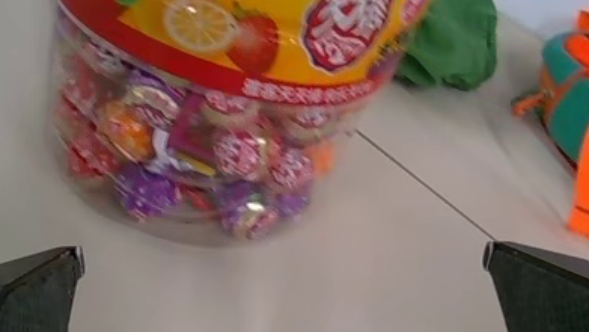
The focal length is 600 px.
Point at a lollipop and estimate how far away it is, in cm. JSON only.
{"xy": [143, 193], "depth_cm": 23.7}
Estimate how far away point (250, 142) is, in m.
0.216
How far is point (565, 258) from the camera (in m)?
0.086
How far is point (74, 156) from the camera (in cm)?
23.5
